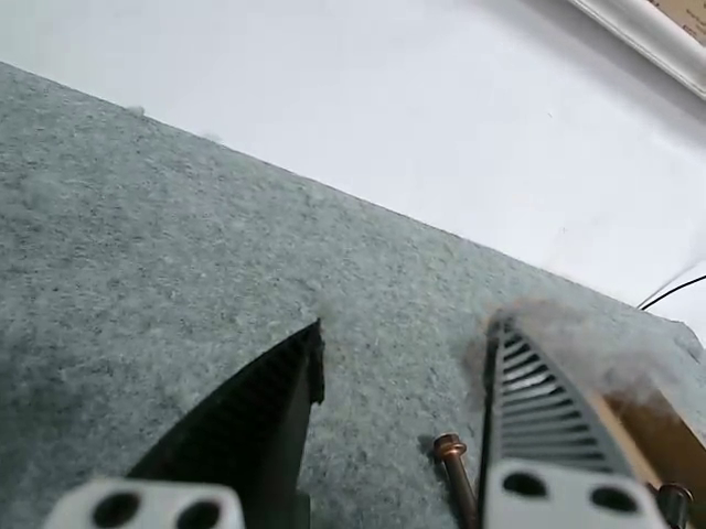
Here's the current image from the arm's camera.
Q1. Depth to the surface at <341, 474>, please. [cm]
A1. 23.9

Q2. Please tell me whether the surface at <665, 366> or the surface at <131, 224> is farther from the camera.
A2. surface at <665, 366>

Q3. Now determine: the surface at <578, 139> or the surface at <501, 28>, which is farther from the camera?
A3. surface at <578, 139>

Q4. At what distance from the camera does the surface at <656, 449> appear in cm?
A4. 38.3

